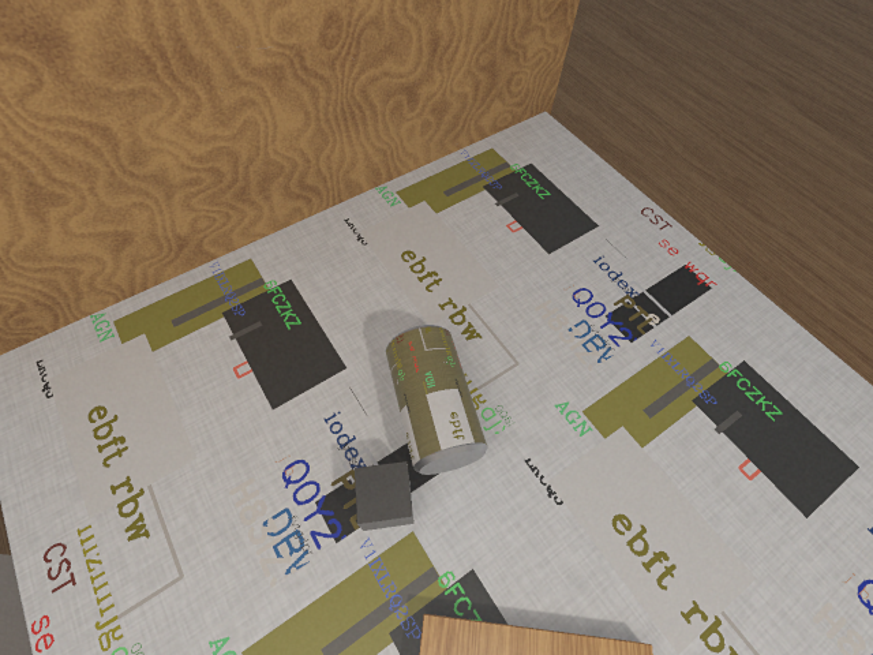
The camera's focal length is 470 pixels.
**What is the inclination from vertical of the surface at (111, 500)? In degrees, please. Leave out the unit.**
90

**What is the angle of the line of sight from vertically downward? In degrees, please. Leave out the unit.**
30

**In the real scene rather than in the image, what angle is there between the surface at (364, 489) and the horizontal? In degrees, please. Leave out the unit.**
0

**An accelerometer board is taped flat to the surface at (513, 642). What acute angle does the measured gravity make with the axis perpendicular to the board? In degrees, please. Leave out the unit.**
0

